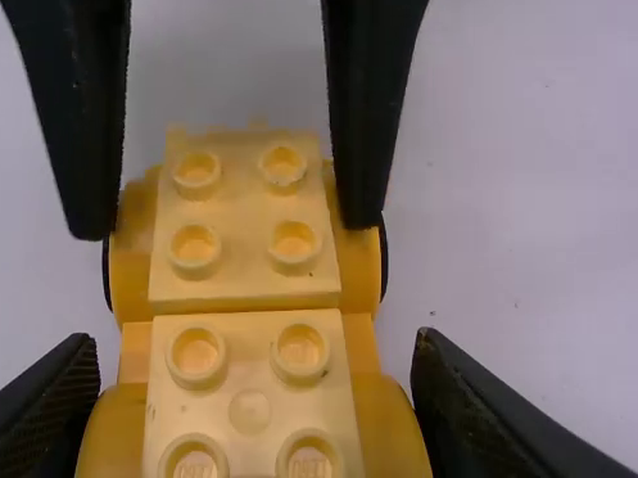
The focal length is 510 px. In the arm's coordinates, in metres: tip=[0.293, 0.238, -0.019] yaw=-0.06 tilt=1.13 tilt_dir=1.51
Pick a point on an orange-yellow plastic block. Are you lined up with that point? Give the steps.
Orange-yellow plastic block: at (252, 391)
Spot straight below the gripper: (253, 360)
Error right in the image ≈ 0.001 m
Error up in the image ≈ -0.010 m
Image right, in the arm's axes = (cos(yaw), sin(yaw)) = (cos(-0.06), sin(-0.06)) = (0.998, -0.060)
Image up, in the arm's axes = (-sin(yaw), cos(yaw)) = (0.060, 0.998)
Move = error right × image right + error up × image up = 0.001 × (0.998, -0.060) + (-0.010) × (0.060, 0.998) = (0.000, -0.010) m
Target = tip + move = (0.293, 0.238) + (0.000, -0.010) = (0.293, 0.228) m
Distance to move = √(0.000² + (-0.010)²) = 0.010 m
Lined up (within 0.02 m)? 0.010 < 0.02, so yes
